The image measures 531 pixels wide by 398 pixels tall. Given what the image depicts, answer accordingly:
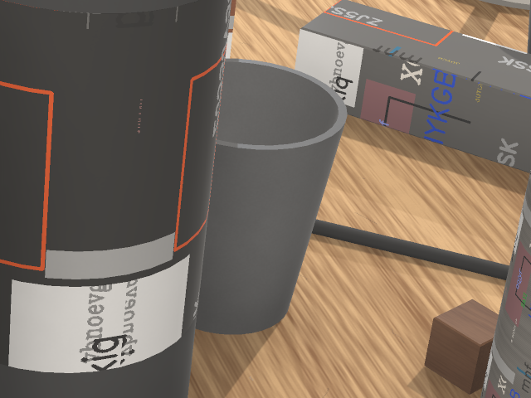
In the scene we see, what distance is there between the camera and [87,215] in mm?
446

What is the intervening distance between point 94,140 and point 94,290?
1.93 inches

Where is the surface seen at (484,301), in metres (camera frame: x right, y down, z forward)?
(0.083, 0.039, 0.608)

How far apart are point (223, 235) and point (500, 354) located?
4.09 inches

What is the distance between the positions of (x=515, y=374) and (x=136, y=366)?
0.12 m

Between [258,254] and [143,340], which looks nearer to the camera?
[143,340]

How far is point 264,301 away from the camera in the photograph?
0.56 metres

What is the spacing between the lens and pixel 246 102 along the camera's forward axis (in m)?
0.58

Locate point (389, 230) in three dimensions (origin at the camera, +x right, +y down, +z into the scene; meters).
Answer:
(0.050, 0.013, 0.647)

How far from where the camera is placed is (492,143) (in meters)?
0.71

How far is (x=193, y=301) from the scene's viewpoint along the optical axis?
1.630ft

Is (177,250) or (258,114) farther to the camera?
(258,114)

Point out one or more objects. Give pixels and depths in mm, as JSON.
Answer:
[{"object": "cup", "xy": [264, 191], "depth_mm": 532}]

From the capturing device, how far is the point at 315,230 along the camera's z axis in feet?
2.08

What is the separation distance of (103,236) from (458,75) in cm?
29.0

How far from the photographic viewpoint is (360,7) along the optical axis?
756mm

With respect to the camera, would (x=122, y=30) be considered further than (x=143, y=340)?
No

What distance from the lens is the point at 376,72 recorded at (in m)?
0.72
